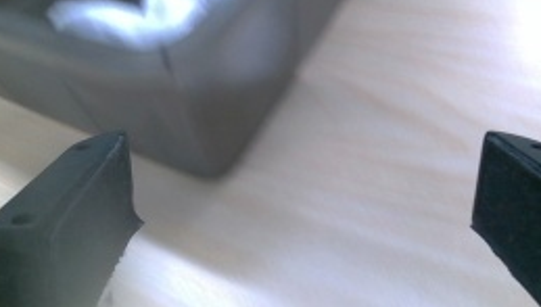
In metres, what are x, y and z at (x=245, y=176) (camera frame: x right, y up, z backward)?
(-0.010, -0.009, -0.185)

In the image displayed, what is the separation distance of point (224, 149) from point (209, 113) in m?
0.026

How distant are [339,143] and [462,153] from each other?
4.8cm

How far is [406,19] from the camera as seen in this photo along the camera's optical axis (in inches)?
9.00

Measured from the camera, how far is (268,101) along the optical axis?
7.90 inches

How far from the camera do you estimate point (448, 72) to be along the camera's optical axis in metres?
0.205

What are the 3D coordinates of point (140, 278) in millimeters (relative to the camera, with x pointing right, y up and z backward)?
(-47, -45, -165)

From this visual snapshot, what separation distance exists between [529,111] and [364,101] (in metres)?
0.067

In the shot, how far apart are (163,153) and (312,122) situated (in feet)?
0.211

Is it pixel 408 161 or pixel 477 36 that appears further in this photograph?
pixel 477 36

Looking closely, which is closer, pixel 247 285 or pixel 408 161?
pixel 247 285

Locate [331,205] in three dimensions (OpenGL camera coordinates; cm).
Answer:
(2.3, -2.0, -17.3)

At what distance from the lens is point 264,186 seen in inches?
7.14

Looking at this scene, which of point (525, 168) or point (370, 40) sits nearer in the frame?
point (525, 168)

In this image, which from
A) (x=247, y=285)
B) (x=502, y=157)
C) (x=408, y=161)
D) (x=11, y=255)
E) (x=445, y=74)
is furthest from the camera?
(x=445, y=74)

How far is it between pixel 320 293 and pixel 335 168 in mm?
51

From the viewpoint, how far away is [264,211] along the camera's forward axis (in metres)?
0.174

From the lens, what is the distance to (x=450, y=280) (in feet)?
0.500

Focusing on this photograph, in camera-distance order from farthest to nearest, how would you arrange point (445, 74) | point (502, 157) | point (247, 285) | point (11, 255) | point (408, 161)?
point (445, 74) > point (408, 161) > point (247, 285) > point (502, 157) > point (11, 255)

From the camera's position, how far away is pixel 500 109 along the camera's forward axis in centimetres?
19.0

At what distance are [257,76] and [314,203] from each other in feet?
0.180

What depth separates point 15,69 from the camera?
179 mm

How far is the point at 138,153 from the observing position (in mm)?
194
